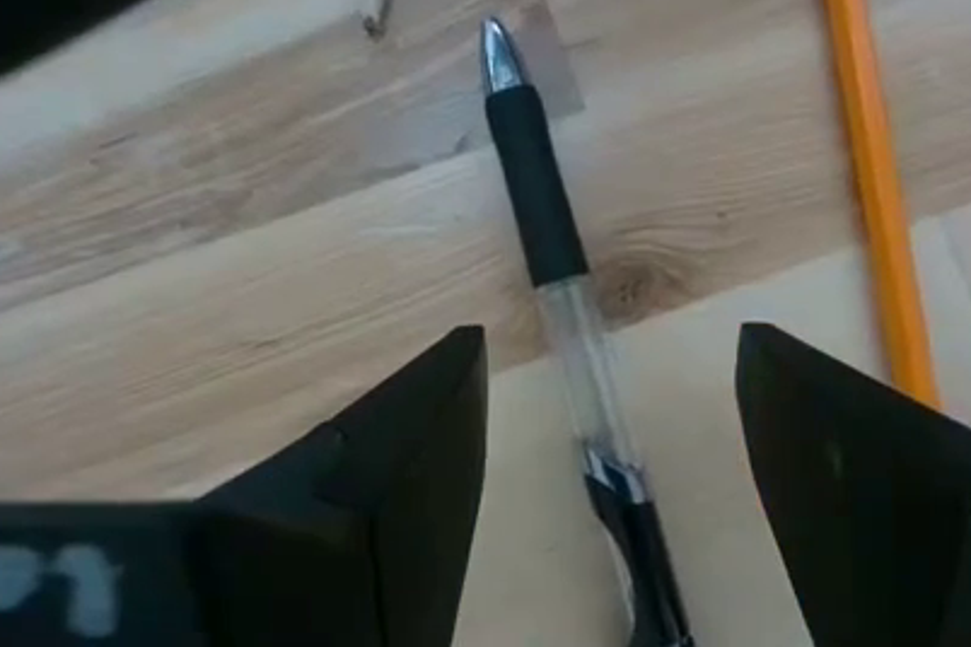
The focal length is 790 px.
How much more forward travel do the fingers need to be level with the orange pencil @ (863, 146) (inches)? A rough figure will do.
Approximately 2 inches.
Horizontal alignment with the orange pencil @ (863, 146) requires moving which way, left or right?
Hmm, right.
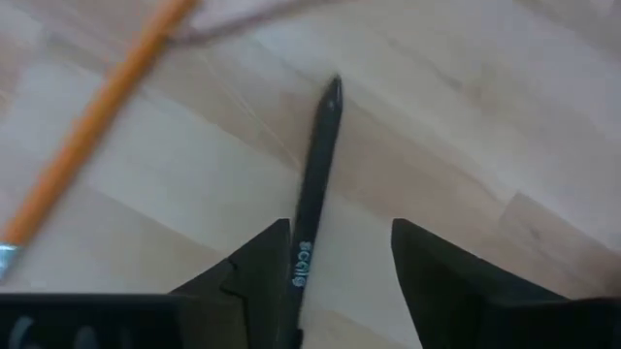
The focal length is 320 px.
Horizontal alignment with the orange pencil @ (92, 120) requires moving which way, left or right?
Hmm, left.
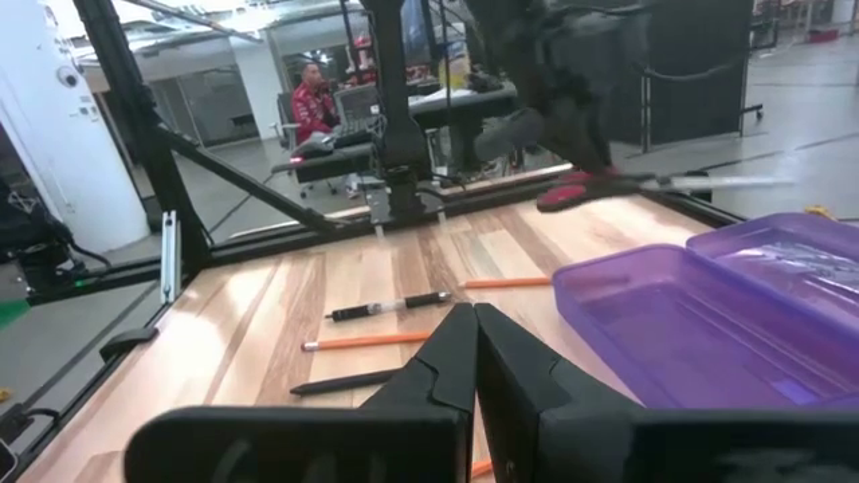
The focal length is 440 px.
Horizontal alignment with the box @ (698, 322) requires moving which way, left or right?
Hmm, right.
